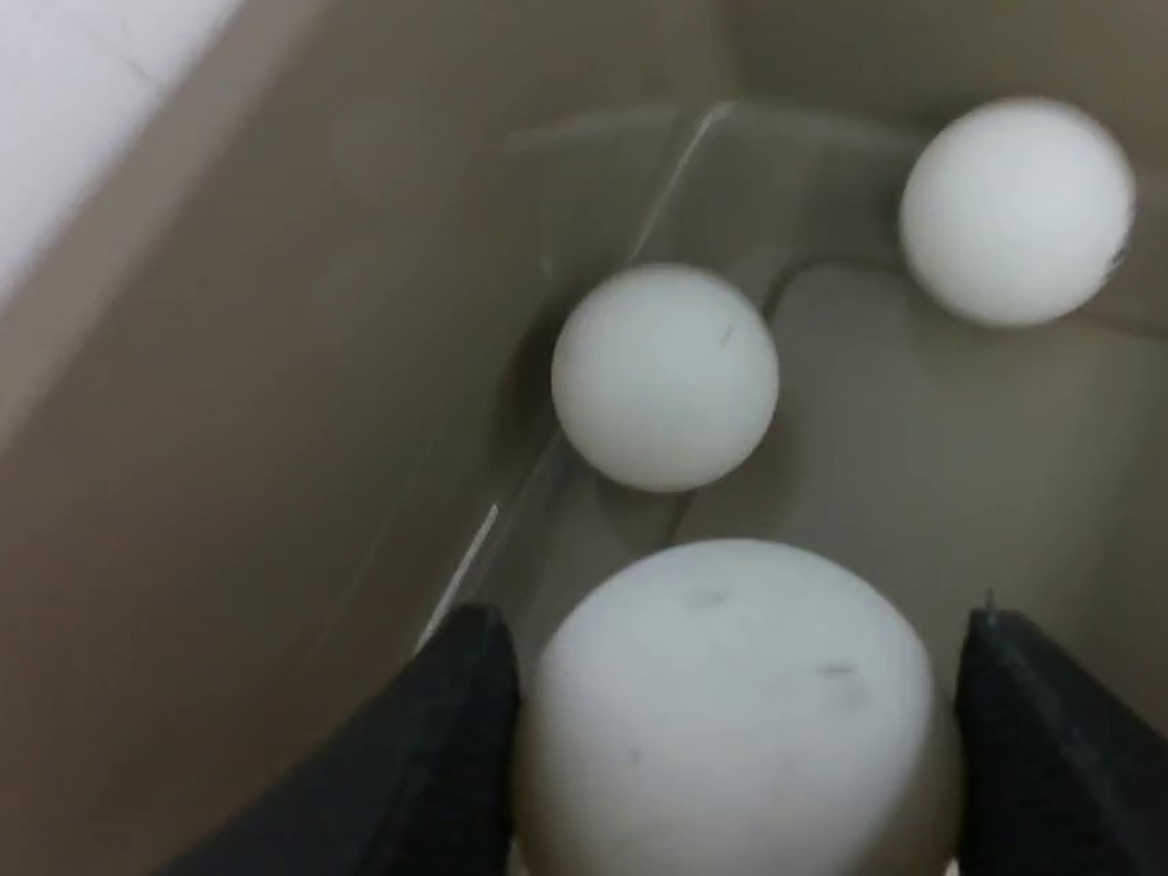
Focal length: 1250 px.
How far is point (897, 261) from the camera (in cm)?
26.8
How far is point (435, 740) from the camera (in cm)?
9.1
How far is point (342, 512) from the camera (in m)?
0.21
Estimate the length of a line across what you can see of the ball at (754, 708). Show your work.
Real size ≈ 3.6 cm
Edges: (524, 708), (947, 708)
Size in the image = 947 - 524 = 423 px
